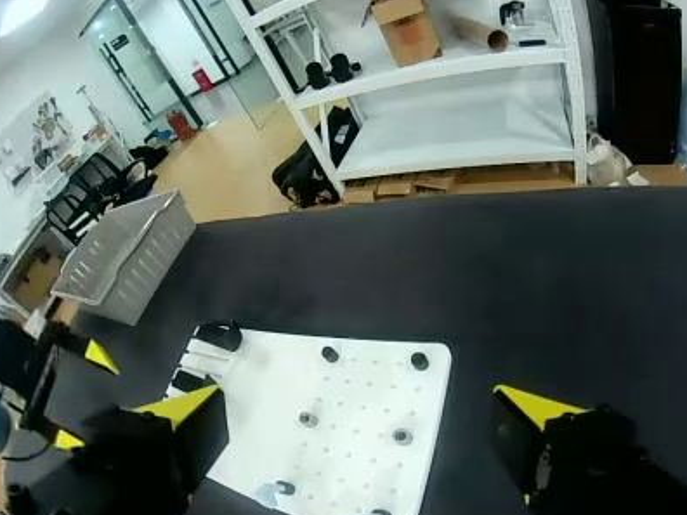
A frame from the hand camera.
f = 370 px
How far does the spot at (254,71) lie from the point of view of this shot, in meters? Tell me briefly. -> Along the camera's viewing axis, the spot at (254,71) is 3.208 m out.
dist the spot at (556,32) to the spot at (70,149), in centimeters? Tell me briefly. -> Going straight from the spot at (556,32) to the spot at (70,149) covers 492.6 cm.
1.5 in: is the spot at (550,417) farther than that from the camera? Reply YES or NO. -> YES
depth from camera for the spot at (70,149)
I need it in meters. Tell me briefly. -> The spot at (70,149) sits 3.510 m from the camera.
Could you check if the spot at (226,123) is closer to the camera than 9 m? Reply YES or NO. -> YES
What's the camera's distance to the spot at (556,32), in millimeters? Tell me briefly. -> Looking through the camera, the spot at (556,32) is about 1007 mm away.
